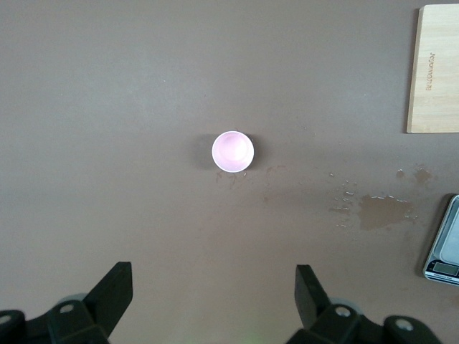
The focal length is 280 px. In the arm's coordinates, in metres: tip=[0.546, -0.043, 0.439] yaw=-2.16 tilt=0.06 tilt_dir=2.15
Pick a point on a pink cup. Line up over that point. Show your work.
Pink cup: at (233, 152)
Where the gripper would land: (232, 173)
Gap right in the picture ≈ 0.004 m
Gap up in the picture ≈ 0.048 m
Picture right, in the arm's axes = (cos(yaw), sin(yaw)) = (cos(-2.16), sin(-2.16)) = (-0.556, -0.831)
Picture up, in the arm's axes = (-sin(yaw), cos(yaw)) = (0.831, -0.556)
Move = gap right · picture right + gap up · picture up = 0.004 · (-0.556, -0.831) + 0.048 · (0.831, -0.556) = (0.038, -0.030) m
Goal = tip + move = (0.546, -0.043) + (0.038, -0.030) = (0.584, -0.073) m
Distance to move = √(0.038² + (-0.030)²) = 0.048 m
Lined up to begin with (within 0.02 m)? 0.048 ≥ 0.02, so no
